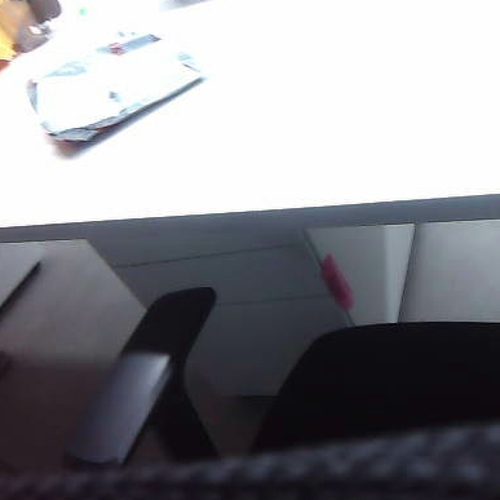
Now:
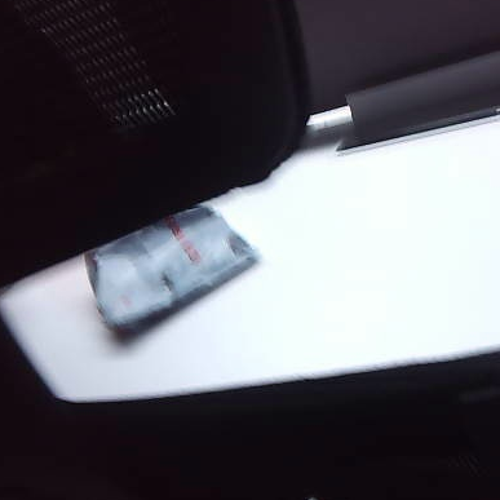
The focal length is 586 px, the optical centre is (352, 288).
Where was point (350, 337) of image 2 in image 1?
[309, 123]
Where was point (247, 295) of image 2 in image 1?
[200, 106]
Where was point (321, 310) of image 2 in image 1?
[278, 107]
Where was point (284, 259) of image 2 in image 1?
[237, 74]
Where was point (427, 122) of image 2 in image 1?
out of view
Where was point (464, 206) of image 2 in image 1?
[418, 12]
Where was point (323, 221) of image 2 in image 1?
[275, 41]
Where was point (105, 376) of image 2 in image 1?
[56, 184]
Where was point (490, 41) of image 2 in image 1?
out of view
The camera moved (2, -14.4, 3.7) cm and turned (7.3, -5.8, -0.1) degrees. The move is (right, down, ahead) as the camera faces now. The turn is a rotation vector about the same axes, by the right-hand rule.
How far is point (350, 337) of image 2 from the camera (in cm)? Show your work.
In image 1: (309, 123)
Lens distortion: small
Corrected for the turn = (309, 123) rotated by (-7.3, 5.8, 0.1) degrees = (369, 202)
Parallax in y = 202 - 337 = -135 px
Pixels from centre = 202 - 288 = -86 px
Depth = (focal length * move down - pixels from centre * move ahead) / parallax = (586 * (-14.4) - (-86) * 3.7) / (-135) = (-8438.4 - (-318.2)) / (-135) = -8120.2 / (-135) = 60.1 cm
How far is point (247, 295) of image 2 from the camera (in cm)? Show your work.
In image 1: (200, 106)
Lens distortion: small
Corrected for the turn = (200, 106) rotated by (-7.3, 5.8, 0.1) degrees = (266, 188)
Parallax in y = 188 - 295 = -107 px
Pixels from centre = 188 - 288 = -100 px
Depth = (focal length * move down - pixels from centre * move ahead) / parallax = (586 * (-14.4) - (-100) * 3.7) / (-107) = (-8438.4 - (-370)) / (-107) = -8068.4 / (-107) = 75.4 cm
